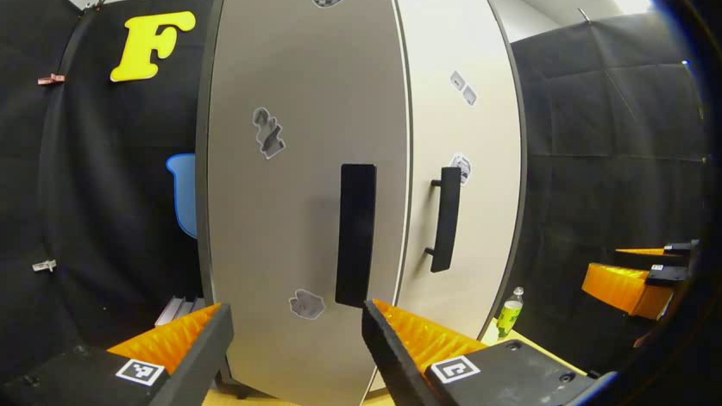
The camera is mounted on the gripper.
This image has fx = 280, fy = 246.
Prompt: In this picture, how far from the camera is the green bottle at pixel column 509, row 312?
Response: Looks like 666 mm.

Prompt: What is the distance between the camera and pixel column 128, row 274?
Response: Roughly 666 mm.

Prompt: Hey, which is nearer the camera, pixel column 250, row 201 or pixel column 119, row 338?
Response: Pixel column 250, row 201 is in front.

Prompt: How far off is pixel column 192, row 156 from whoever took this picture?
Response: 725 mm from the camera.

Prompt: I'd like the distance from the camera to pixel column 135, row 232.
Response: Looks like 672 mm.

Prompt: Say whether pixel column 110, row 3 is located less than 200 mm from the camera that shot this. Write 1 for yes and 0 for no.
Response: 0

Prompt: Give me the depth of pixel column 79, row 120.
Response: Estimated at 503 mm.

